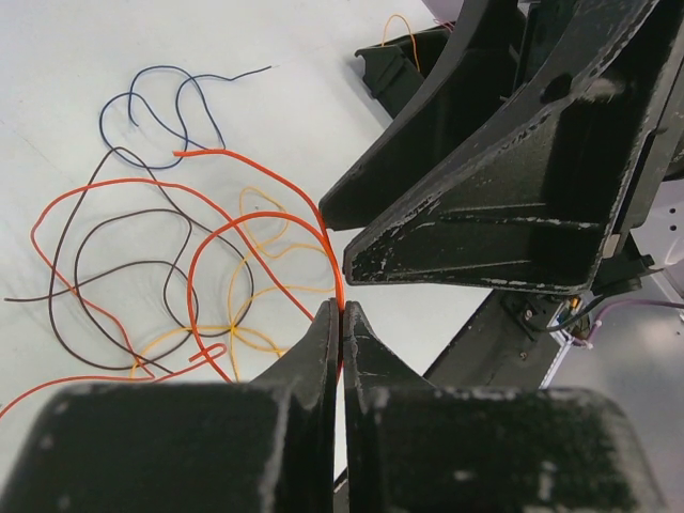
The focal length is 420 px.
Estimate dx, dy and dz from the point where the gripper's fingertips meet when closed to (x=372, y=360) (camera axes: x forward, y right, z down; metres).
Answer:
(-0.057, 0.008, 0.005)

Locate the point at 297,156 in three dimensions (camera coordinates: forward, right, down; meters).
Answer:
(0.476, -0.055, -0.118)

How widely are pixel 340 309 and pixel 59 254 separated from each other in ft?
0.982

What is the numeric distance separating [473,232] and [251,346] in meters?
0.283

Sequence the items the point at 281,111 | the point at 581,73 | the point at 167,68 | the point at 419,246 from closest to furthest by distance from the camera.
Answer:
the point at 581,73 < the point at 419,246 < the point at 167,68 < the point at 281,111

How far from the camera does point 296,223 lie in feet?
1.446

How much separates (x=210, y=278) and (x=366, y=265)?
0.279m

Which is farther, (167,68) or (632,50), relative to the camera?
(167,68)

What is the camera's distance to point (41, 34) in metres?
0.389

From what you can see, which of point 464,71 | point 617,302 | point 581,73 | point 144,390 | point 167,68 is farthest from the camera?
point 617,302

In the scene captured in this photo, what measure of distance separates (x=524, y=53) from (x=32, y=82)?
0.415 meters

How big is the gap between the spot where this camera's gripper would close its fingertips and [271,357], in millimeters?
250

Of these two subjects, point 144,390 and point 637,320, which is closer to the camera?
point 144,390

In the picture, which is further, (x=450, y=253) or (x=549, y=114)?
(x=450, y=253)

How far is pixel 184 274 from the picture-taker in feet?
1.216

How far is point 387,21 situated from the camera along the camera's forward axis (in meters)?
0.658

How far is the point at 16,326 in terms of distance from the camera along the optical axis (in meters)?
0.300

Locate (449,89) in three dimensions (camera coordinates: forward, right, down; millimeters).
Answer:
(164, 41, -67)

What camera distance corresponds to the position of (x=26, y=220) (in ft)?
1.076

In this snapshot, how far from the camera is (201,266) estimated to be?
14.94 inches

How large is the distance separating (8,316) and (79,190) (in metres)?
0.116

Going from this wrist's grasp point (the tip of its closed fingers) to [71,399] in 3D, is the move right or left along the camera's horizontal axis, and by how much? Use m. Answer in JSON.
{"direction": "left", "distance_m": 0.021}

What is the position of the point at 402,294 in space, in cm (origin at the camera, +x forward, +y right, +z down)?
(47.5, 6.4, 3.9)

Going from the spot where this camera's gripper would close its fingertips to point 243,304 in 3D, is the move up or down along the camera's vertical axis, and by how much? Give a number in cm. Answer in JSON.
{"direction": "down", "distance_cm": 2.3}

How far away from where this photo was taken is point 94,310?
12.90 inches

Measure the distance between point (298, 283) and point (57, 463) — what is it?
38.9 cm

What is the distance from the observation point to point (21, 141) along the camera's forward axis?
348mm
